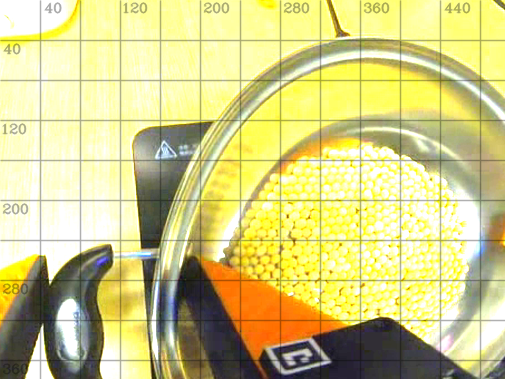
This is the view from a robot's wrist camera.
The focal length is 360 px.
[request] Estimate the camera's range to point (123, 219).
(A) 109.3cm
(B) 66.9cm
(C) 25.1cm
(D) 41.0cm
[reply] C
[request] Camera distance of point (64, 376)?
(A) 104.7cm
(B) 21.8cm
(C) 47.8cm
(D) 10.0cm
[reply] D
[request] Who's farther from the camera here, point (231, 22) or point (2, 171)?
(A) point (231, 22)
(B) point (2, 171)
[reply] A
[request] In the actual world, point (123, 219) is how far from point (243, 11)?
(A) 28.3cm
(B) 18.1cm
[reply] A
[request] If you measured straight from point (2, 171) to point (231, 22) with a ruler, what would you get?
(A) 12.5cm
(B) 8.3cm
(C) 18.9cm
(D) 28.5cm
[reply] D
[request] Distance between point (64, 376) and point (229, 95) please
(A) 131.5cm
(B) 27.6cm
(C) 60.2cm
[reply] B
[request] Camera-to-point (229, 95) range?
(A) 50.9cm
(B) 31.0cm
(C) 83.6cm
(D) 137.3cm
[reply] B
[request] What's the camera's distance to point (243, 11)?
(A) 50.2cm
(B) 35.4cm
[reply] B
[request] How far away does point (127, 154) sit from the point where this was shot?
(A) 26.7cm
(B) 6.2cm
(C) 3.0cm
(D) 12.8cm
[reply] A
